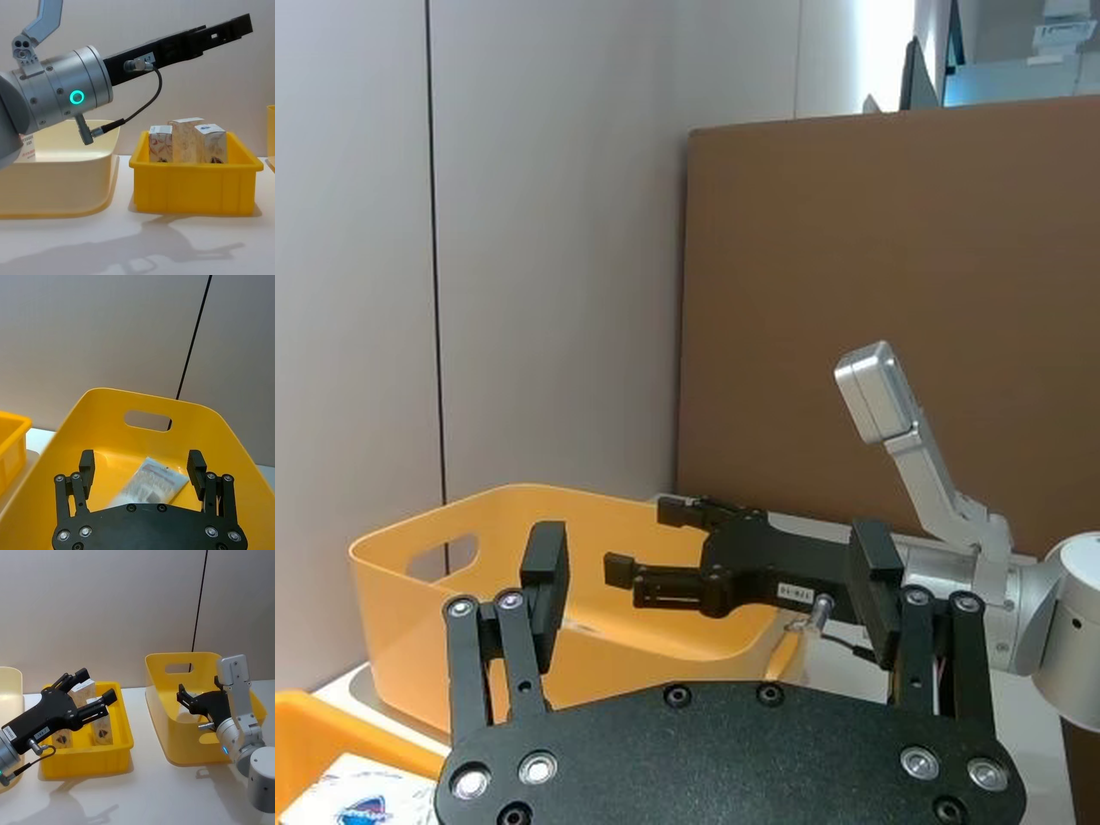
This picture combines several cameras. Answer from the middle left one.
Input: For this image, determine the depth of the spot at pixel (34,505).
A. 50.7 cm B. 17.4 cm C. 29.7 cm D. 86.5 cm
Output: B.
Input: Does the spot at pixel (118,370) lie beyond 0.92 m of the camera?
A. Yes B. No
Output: B.
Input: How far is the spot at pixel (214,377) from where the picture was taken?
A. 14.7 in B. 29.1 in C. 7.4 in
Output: A.
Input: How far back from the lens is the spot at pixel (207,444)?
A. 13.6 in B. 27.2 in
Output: A.
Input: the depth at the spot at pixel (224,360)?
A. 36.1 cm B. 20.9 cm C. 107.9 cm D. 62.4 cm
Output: A.
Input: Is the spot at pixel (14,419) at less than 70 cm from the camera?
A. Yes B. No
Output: A.
